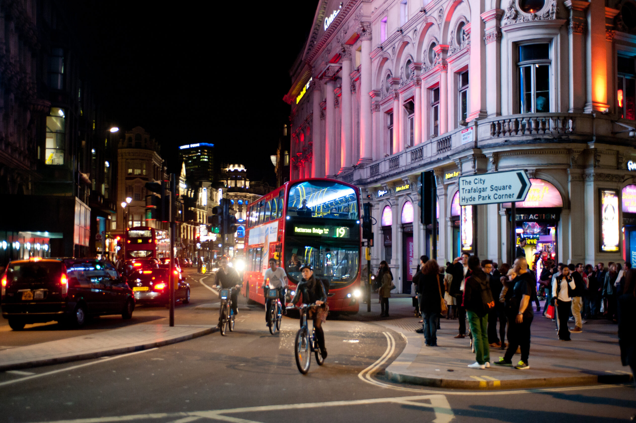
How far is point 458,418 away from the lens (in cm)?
693

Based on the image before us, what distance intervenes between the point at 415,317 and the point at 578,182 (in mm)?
8634

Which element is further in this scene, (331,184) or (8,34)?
(8,34)

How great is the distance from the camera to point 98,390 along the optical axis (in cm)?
837

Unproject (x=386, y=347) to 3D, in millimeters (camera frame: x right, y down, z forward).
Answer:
(1461, 2905, 13328)

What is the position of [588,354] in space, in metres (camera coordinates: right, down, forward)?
(5.06, 2.67, 11.68)

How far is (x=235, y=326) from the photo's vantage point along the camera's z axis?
1762 cm

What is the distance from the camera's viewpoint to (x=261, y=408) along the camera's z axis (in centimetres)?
728

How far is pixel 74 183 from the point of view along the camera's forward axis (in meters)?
44.2

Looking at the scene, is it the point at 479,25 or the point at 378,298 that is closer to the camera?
the point at 479,25

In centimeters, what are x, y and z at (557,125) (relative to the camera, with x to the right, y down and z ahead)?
(898, -322, 2341)

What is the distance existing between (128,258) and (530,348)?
42.7 metres

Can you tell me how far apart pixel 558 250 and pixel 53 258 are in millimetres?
17899

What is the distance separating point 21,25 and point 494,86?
86.4ft

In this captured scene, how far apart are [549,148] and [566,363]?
574 inches

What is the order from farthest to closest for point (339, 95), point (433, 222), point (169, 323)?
point (339, 95) → point (169, 323) → point (433, 222)

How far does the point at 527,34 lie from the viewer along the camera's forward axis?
24.1 m

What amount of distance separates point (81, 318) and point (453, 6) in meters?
20.9

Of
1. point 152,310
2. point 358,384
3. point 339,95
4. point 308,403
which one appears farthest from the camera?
point 339,95

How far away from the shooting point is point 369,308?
22.5 meters

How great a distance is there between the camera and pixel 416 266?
3080 cm

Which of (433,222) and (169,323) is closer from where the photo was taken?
(433,222)

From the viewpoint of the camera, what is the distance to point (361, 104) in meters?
39.2
